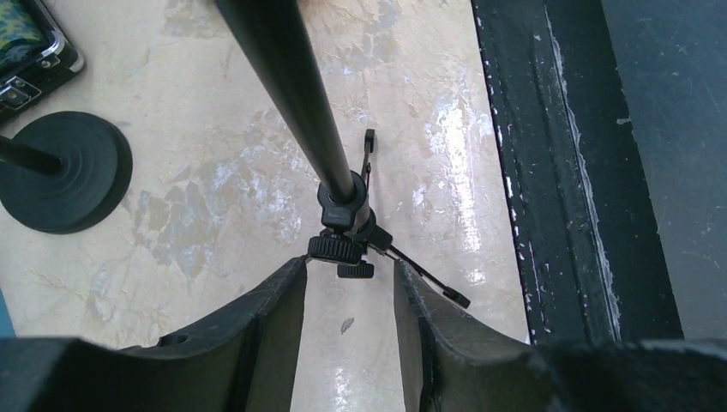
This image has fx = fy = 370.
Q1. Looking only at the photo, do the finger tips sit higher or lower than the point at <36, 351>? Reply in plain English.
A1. In the photo, the finger tips appear higher than the point at <36, 351>.

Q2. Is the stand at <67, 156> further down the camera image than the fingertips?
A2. No.

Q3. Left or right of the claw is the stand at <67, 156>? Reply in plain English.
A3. Relative to the gripper, the stand at <67, 156> is on the left.

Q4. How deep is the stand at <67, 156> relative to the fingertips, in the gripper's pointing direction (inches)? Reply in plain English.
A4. The fingertips would draw even with the stand at <67, 156> after a forward move of 6.4 inches.

